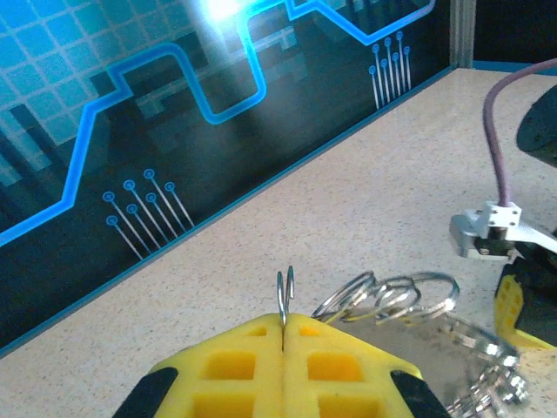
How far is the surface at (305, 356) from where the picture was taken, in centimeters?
around 6.9 centimeters

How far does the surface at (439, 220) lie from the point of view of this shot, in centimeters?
around 46.8 centimeters

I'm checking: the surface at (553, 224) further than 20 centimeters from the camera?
yes

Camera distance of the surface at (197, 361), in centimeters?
around 6.6 centimeters

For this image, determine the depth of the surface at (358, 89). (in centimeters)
around 74.1 centimeters

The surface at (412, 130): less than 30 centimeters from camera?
no

